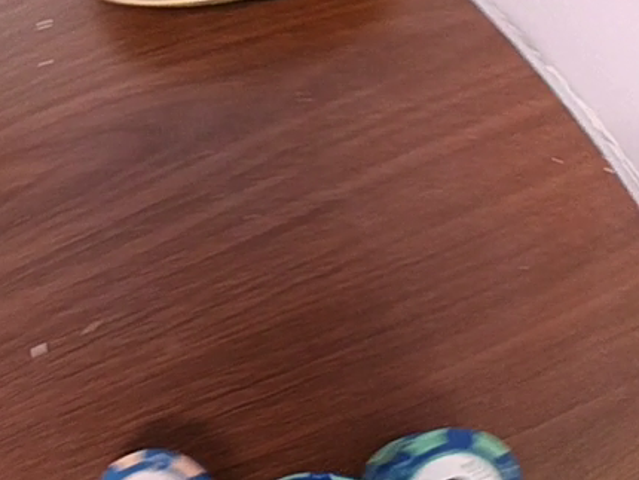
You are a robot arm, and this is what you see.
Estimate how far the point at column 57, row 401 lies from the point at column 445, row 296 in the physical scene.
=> Approximately 14.4cm.
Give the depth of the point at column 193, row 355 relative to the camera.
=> Approximately 16.4cm.
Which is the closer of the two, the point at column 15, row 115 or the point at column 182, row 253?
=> The point at column 182, row 253.
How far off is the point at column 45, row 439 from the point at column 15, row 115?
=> Approximately 15.4cm.
